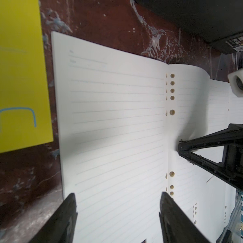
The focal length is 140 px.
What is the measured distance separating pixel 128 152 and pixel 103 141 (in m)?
0.037

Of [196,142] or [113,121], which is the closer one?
[113,121]

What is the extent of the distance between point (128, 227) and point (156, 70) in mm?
181

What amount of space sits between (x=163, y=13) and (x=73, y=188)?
20.6cm

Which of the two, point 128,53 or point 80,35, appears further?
point 128,53

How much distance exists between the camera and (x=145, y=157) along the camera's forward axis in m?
0.171

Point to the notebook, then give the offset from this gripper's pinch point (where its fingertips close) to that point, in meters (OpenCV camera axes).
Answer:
(113, 117), offset (-0.005, -0.053, 0.041)

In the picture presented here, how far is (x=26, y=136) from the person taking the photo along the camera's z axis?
86 millimetres

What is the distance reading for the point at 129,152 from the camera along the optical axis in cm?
15.3

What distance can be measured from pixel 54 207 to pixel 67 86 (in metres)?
0.089

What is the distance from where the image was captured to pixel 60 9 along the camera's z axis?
0.324ft

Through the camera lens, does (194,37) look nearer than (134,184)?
No

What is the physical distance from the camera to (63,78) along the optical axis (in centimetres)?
10.3

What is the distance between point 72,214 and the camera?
0.284ft

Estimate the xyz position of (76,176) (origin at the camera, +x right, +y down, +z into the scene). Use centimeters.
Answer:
(-3.8, 4.4, 11.5)

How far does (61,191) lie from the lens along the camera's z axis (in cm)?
10.7

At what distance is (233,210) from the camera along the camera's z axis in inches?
20.69

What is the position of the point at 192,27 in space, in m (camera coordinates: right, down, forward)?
(0.106, -0.131, 0.206)
